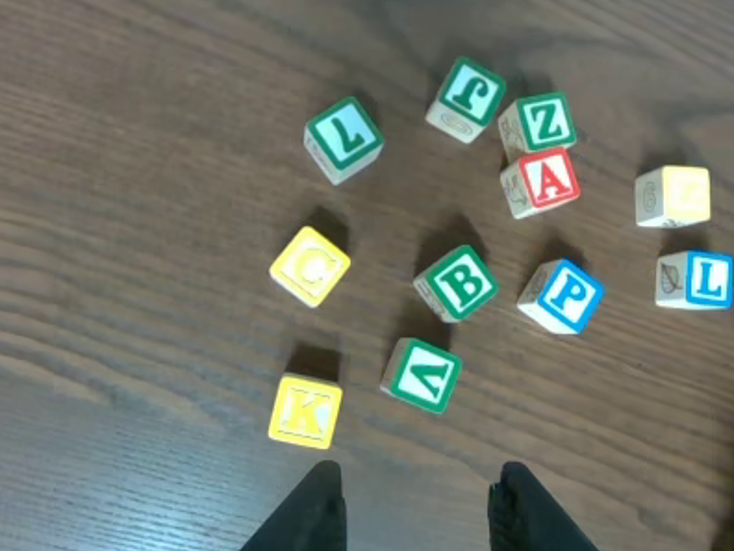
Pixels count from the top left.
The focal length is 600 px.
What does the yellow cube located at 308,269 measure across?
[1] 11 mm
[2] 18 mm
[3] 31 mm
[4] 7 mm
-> 3
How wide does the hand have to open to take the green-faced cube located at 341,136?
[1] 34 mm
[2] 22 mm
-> 1
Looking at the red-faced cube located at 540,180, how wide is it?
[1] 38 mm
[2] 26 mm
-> 1
